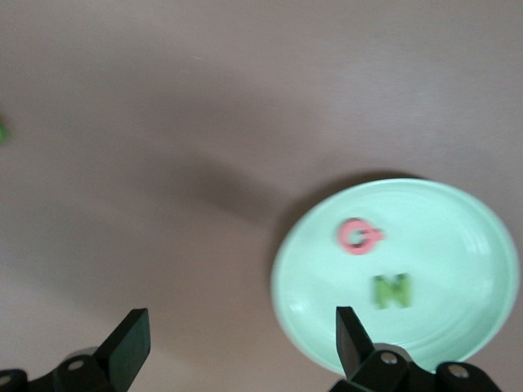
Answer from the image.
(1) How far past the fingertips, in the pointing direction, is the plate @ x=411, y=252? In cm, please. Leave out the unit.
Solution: 11.2
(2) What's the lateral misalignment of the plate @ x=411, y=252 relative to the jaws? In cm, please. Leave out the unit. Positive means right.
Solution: +14.2
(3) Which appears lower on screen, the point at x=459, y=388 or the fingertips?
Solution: the point at x=459, y=388
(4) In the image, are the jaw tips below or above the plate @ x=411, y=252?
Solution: below
